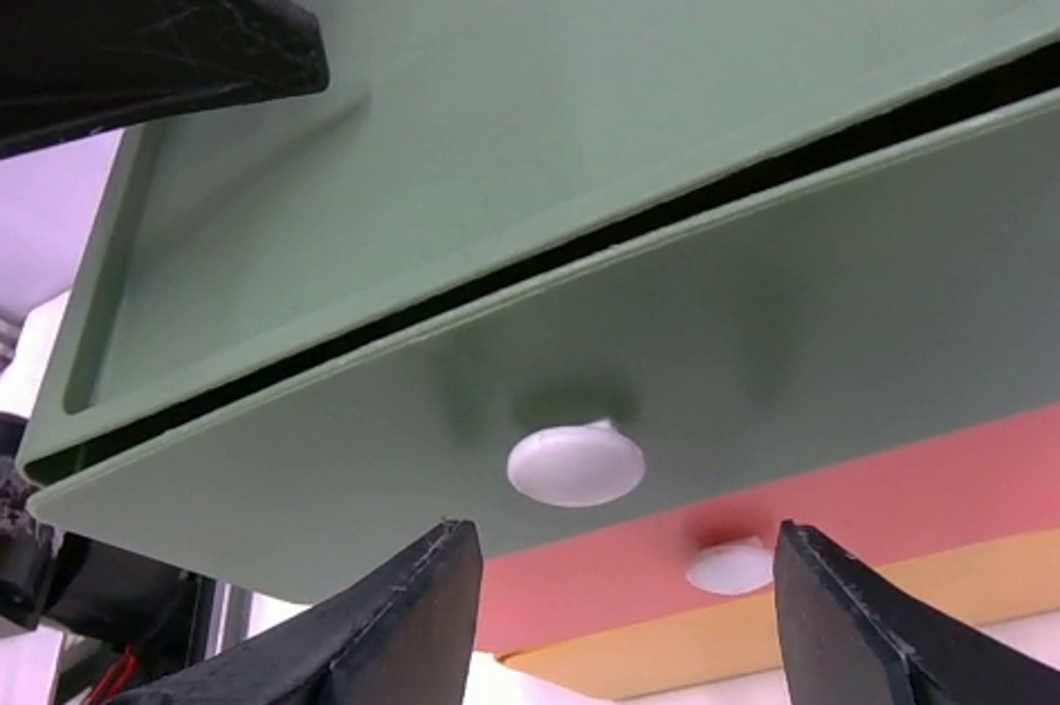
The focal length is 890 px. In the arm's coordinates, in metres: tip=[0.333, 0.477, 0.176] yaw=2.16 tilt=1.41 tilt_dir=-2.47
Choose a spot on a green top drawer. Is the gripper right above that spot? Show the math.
Green top drawer: pixel (814, 174)
Going straight down, the gripper lands at: (623, 540)
Error right in the picture ~ 0.048 m
Error up in the picture ~ 0.020 m
Picture right, in the arm's axes = (cos(yaw), sin(yaw)) = (cos(2.16), sin(2.16)) = (-0.556, 0.831)
Picture up, in the arm's axes = (-sin(yaw), cos(yaw)) = (-0.831, -0.556)
Move = error right * picture right + error up * picture up = 0.048 * (-0.556, 0.831) + 0.020 * (-0.831, -0.556) = (-0.043, 0.029) m
Target = tip + move = (0.333, 0.477) + (-0.043, 0.029) = (0.290, 0.506) m
Length of the move = sqrt((-0.043)**2 + 0.029**2) = 0.052 m
Lined up (within 0.02 m)? 0.052 >= 0.02, so no
